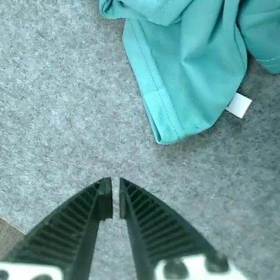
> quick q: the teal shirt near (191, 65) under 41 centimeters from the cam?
yes
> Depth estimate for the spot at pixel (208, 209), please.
21.0 centimeters
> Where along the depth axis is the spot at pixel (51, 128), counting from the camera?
21.7 centimeters
